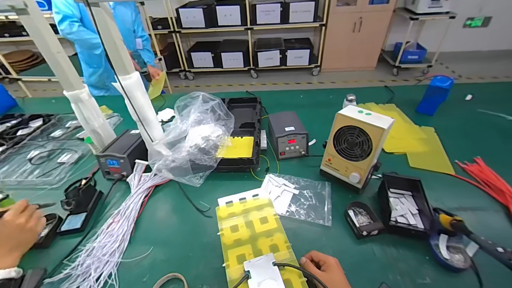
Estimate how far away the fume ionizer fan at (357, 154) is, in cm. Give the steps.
Edges: (372, 111), (346, 186)
Actual size ~ 25.3 cm
Size in the image = sqrt((372 - 346)**2 + (186 - 111)**2) = 79 px
Focal length ~ 220 px
Depth = focal length * actual size / size in the image = 220 * 25.3 / 79 = 70.5 cm
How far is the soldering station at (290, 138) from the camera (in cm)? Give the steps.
Edges: (288, 111), (288, 158)
Actual size ~ 19.9 cm
Size in the image = 158 - 111 = 47 px
Depth = focal length * actual size / size in the image = 220 * 19.9 / 47 = 93.1 cm
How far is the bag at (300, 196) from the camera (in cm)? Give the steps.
Edges: (260, 190), (331, 202)
Actual size ~ 24.0 cm
Size in the image = sqrt((331 - 260)**2 + (202 - 190)**2) = 72 px
Depth = focal length * actual size / size in the image = 220 * 24.0 / 72 = 73.3 cm
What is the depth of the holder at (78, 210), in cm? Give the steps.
Edges: (87, 177), (58, 234)
Actual size ~ 20.2 cm
Size in the image = sqrt((87 - 58)**2 + (234 - 177)**2) = 64 px
Depth = focal length * actual size / size in the image = 220 * 20.2 / 64 = 69.4 cm
